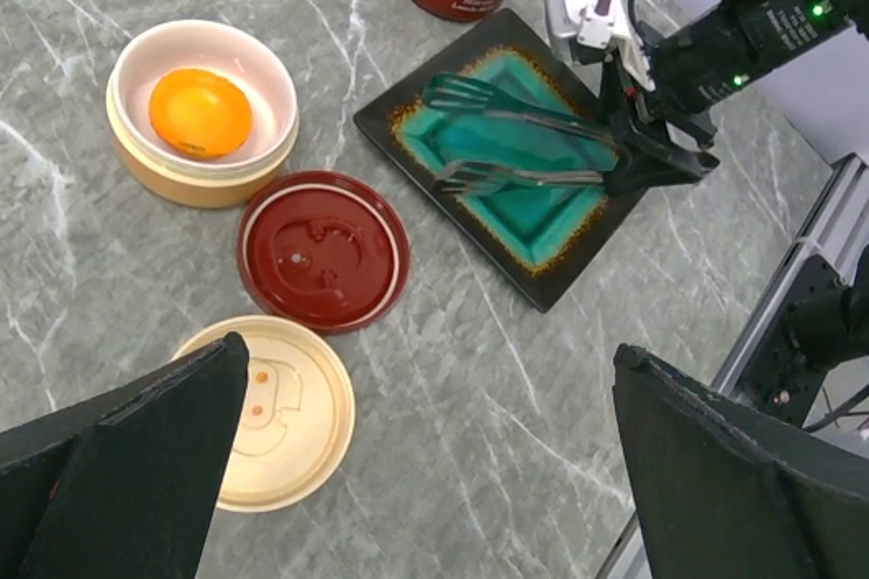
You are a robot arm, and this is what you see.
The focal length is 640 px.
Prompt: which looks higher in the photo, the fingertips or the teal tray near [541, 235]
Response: The teal tray near [541, 235].

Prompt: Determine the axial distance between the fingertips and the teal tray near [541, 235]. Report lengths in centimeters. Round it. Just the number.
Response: 28

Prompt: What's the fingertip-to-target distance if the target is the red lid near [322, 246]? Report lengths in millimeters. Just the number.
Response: 317

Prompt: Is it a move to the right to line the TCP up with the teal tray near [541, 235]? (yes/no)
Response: Yes.

